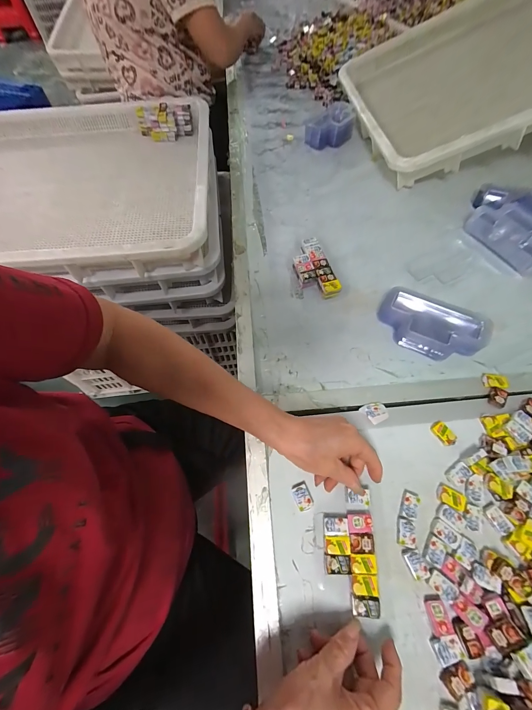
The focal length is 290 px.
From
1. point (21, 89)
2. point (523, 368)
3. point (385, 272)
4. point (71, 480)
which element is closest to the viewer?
point (71, 480)

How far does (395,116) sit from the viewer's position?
0.73 m

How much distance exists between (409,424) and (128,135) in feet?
2.69

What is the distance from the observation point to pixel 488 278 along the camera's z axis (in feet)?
1.59

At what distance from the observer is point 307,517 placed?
319mm

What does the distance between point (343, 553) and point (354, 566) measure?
14mm

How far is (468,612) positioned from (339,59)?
126.1 cm

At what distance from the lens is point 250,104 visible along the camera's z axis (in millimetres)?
777

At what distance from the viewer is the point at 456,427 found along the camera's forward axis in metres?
0.36

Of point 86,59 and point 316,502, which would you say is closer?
point 316,502

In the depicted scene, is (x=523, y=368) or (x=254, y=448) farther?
(x=523, y=368)

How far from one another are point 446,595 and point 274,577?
17.0cm

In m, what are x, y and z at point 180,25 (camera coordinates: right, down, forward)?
(-0.206, -0.792, 0.689)

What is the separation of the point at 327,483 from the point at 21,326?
0.32m

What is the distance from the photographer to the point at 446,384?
0.39 m

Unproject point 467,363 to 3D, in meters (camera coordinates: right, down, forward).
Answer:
(0.288, 0.011, 0.410)

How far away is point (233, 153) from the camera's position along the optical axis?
2.218 ft

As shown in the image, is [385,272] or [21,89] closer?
[385,272]

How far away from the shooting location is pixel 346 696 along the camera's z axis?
21.9 centimetres

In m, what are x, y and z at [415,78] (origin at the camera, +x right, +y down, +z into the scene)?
(0.374, -0.693, 0.717)

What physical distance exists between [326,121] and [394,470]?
29.35 inches

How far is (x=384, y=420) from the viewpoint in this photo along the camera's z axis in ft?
1.20

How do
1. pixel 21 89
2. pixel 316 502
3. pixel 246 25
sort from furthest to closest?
1. pixel 21 89
2. pixel 246 25
3. pixel 316 502
